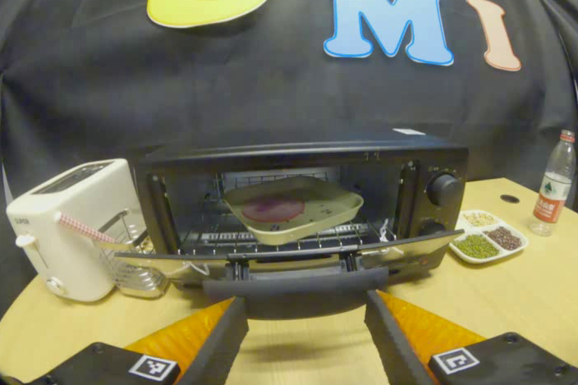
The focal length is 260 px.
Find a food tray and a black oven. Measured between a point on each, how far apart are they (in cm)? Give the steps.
Food tray: pixel (331, 203), depth ≈ 32.1 cm
Black oven: pixel (422, 189), depth ≈ 25.8 cm
Difference across the image ≈ 9.4 cm
Depth difference = 32.1 − 25.8 = 6.3 cm
Distance = √(difference across the image² + depth difference²) = √(9.4² + 6.3²) = 11.3 cm
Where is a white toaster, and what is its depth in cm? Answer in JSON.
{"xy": [89, 193], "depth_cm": 27.7}
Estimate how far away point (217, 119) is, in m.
0.56
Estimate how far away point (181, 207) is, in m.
0.29
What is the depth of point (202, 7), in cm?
45.5
